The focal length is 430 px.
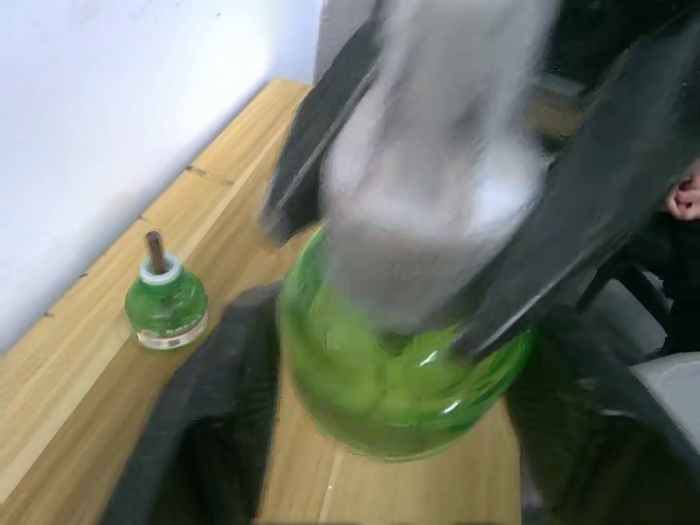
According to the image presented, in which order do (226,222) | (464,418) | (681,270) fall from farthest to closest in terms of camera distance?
1. (681,270)
2. (226,222)
3. (464,418)

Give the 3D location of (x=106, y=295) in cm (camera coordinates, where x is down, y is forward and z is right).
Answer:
(2.4, 26.4, -14.6)

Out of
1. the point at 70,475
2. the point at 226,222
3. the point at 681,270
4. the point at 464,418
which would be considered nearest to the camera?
the point at 464,418

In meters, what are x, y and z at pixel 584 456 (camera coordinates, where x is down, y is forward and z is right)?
(0.029, 0.061, 0.034)

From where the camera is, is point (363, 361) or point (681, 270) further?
point (681, 270)

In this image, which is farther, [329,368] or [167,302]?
[167,302]

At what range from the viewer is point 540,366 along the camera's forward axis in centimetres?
6.7

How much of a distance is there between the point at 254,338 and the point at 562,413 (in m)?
0.049

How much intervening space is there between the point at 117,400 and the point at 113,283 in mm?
82

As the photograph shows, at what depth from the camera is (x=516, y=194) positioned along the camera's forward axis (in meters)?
0.055

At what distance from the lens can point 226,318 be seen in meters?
0.075

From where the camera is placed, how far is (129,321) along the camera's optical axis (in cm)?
24.0

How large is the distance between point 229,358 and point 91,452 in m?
0.185

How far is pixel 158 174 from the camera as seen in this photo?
1.243 feet

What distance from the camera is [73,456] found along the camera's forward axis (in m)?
0.200

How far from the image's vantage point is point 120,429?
8.31 inches

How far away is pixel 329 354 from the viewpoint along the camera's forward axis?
0.247 feet

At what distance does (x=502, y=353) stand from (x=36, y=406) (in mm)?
239

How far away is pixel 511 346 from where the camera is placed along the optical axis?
0.065 metres

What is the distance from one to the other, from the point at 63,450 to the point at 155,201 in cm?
18.7

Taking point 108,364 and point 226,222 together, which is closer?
point 108,364

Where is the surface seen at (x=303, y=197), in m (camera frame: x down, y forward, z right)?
(-0.009, 0.069, -0.007)

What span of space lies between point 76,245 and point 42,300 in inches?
1.90
